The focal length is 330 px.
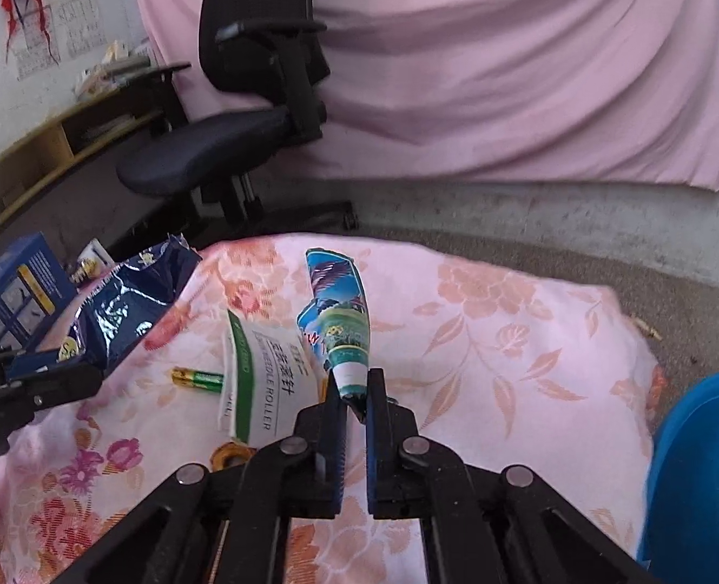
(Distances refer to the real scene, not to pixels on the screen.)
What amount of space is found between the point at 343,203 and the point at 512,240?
0.590 metres

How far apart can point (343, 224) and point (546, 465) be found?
1108 mm

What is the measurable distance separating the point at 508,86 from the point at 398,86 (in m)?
0.288

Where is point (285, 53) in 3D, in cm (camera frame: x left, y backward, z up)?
(13.1, -47.4, 42.9)

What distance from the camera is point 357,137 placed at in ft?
2.917

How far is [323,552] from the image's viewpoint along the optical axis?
0.098 meters

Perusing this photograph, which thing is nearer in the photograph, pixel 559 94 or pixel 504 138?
pixel 559 94

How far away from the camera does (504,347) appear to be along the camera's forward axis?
0.167m

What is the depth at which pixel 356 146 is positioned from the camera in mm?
908

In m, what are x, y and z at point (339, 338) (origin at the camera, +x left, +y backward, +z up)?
(0.007, -0.123, -0.017)

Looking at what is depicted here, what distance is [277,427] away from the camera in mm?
137

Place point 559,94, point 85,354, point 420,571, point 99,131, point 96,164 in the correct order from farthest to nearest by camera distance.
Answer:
point 96,164, point 99,131, point 559,94, point 85,354, point 420,571

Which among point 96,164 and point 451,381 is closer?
point 451,381

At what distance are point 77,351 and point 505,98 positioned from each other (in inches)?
36.09

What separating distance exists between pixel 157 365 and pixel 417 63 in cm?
86.1

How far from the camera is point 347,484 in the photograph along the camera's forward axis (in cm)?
12.7

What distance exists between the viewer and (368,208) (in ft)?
3.748

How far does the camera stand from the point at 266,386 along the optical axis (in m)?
0.140

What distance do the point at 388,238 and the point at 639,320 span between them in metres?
0.858

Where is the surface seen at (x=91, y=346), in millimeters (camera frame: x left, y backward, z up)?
(147, -137, -29)

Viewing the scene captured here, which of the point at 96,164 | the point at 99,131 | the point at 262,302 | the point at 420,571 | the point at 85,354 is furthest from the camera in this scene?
the point at 96,164

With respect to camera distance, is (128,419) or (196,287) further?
(196,287)

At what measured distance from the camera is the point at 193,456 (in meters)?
0.132
